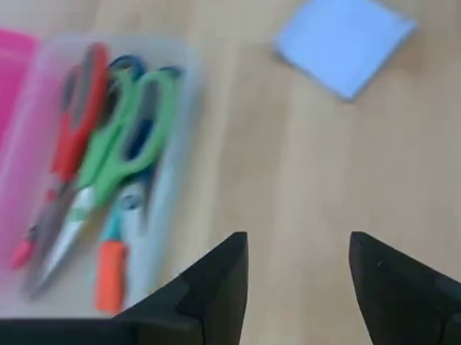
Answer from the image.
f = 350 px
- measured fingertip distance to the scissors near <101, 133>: 19.3 centimetres.
